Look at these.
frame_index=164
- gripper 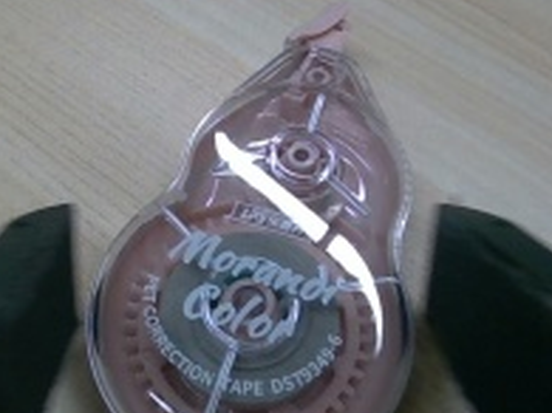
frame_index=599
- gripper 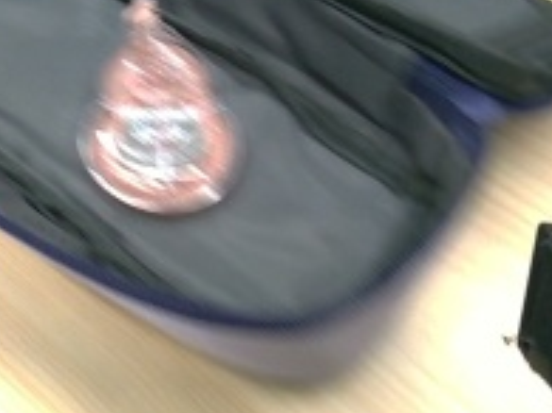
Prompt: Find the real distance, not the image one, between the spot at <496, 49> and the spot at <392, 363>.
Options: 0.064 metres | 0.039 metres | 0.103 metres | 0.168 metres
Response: 0.103 metres

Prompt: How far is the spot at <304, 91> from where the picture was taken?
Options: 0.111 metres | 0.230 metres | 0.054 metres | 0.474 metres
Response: 0.230 metres

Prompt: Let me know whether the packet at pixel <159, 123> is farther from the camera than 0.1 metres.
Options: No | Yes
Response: Yes

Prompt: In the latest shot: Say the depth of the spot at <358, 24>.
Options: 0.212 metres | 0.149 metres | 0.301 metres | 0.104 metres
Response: 0.212 metres

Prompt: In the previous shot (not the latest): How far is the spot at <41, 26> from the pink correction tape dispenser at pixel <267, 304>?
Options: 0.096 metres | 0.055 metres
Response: 0.096 metres

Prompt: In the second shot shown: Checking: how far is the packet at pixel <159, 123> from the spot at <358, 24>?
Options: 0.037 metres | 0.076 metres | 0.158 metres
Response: 0.076 metres

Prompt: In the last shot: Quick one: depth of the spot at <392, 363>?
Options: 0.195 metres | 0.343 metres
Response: 0.195 metres

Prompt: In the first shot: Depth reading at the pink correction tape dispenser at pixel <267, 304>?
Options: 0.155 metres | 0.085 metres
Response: 0.085 metres

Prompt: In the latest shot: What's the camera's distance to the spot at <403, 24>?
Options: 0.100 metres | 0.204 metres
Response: 0.204 metres

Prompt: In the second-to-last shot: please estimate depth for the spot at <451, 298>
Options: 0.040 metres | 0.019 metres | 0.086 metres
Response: 0.086 metres

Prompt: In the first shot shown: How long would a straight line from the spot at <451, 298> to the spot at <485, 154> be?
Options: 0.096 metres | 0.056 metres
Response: 0.056 metres

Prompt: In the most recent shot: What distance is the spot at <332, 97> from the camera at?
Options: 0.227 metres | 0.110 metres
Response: 0.227 metres

